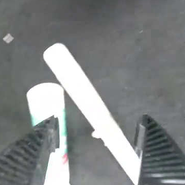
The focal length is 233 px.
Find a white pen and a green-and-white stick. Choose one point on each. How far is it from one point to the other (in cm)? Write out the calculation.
White pen: at (87, 96), depth ≈ 15.3 cm
Green-and-white stick: at (47, 103), depth ≈ 15.4 cm
Difference in the image plane ≈ 2.7 cm
Depth difference = 15.4 - 15.3 = 0.1 cm
Distance = √(difference in the image plane² + depth difference²) = √(2.7² + 0.1²) = 2.7 cm
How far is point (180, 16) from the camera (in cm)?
12.8
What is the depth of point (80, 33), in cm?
13.5
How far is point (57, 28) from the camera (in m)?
0.134
